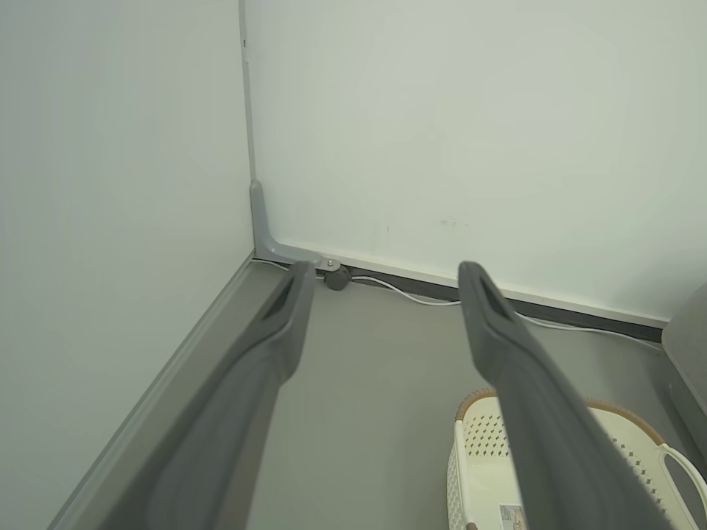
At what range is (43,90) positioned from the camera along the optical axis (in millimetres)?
273

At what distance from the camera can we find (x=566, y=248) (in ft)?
2.197

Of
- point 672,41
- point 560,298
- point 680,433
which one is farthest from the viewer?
point 560,298

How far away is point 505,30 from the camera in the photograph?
0.489 m

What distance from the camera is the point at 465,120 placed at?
1.876 feet

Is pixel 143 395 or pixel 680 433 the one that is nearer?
pixel 143 395

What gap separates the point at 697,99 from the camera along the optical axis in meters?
0.484

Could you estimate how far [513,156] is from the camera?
59.1 centimetres

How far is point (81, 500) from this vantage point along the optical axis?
39.7 cm

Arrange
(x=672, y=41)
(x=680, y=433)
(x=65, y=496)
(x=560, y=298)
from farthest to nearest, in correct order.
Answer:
1. (x=560, y=298)
2. (x=680, y=433)
3. (x=672, y=41)
4. (x=65, y=496)

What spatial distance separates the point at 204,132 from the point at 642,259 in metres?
0.791

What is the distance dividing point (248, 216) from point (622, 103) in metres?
0.654

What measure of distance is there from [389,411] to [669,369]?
497 mm

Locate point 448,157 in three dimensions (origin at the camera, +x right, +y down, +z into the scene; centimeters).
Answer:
(16.4, -18.7, 61.2)

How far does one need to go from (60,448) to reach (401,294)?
586mm

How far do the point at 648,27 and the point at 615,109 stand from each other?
0.113 metres

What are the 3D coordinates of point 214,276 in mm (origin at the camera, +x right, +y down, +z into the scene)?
(-230, 19, 610)

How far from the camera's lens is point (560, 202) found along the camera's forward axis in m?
0.621

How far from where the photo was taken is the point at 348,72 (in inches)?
22.04

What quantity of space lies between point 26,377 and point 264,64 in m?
0.513

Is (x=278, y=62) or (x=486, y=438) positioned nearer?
(x=486, y=438)

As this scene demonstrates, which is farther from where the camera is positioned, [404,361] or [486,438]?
[404,361]

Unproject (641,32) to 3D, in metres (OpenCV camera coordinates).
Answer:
(0.402, -0.326, 0.455)
